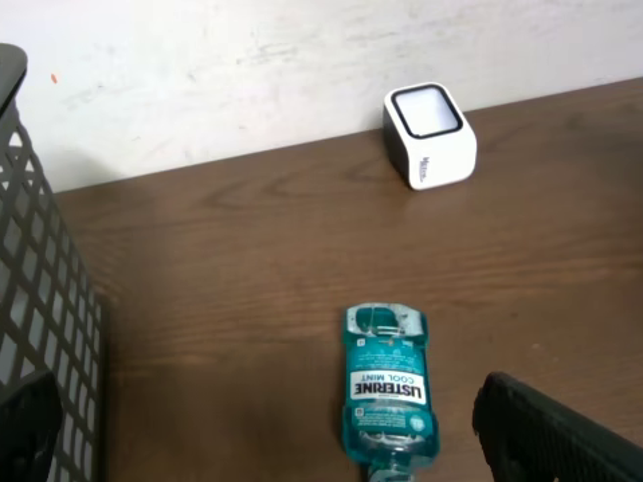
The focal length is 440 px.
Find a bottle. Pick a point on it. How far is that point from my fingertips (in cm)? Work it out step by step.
Where the fingertips would meet: pixel (259, 396), depth: about 9.5 cm
Bottle: pixel (389, 437), depth: about 31.6 cm
Ahead = object depth - fingertip depth = 31.6 - 9.5 = 22.1 cm
Right of the fingertips: about 9.3 cm
Down from the fingertips: about 10.8 cm
Distance = sqrt(ahead^2 + right^2 + down^2) = sqrt(22.1^2 + 9.3^2 + 10.8^2) = 26.3 cm
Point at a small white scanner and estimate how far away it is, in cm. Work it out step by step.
Location: (428, 136)
Edge pixels: (416, 84), (441, 184)
Size in the image = sqrt((441 - 416)^2 + (184 - 84)^2) = 103 px
Physical size: about 13.6 cm
Depth = focal length * physical size / size in the image = 440 * 13.6 / 103 = 58.1 cm
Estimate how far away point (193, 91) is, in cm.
60.1
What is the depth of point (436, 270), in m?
0.46
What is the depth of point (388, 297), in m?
0.45
